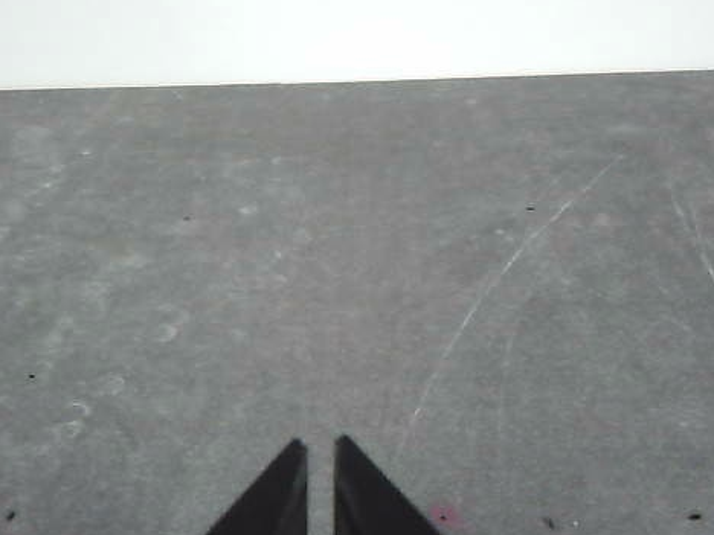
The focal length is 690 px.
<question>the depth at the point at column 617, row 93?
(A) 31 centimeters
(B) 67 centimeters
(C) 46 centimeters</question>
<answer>(B) 67 centimeters</answer>
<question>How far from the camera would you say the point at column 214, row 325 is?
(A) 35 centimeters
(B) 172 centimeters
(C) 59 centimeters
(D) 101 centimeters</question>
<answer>(A) 35 centimeters</answer>
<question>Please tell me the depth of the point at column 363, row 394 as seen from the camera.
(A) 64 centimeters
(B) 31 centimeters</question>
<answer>(B) 31 centimeters</answer>
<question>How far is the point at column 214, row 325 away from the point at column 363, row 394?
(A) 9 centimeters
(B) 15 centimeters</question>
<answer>(A) 9 centimeters</answer>
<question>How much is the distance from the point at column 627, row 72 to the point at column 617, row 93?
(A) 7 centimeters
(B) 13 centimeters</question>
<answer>(A) 7 centimeters</answer>
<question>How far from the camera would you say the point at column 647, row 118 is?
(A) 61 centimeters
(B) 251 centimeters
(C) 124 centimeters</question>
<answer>(A) 61 centimeters</answer>
